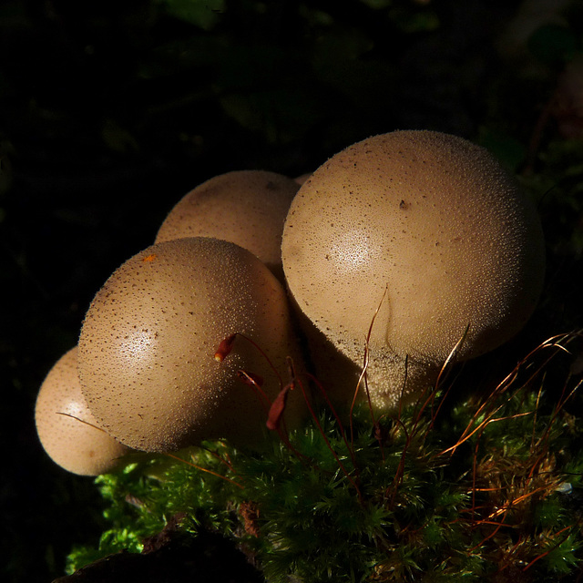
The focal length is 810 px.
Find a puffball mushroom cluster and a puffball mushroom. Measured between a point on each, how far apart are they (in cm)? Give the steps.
Puffball mushroom cluster: at (342, 277), depth ≈ 9.1 cm
Puffball mushroom: at (413, 256), depth ≈ 8.9 cm
Gap in the image plane ≈ 0.8 cm
Depth gap = 9.1 - 8.9 = 0.2 cm
Distance = √(gap in the image plane² + depth gap²) = √(0.8² + 0.2²) = 0.8 cm
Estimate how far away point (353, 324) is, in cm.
9.4
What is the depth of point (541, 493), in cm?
10.1
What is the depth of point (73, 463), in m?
0.11
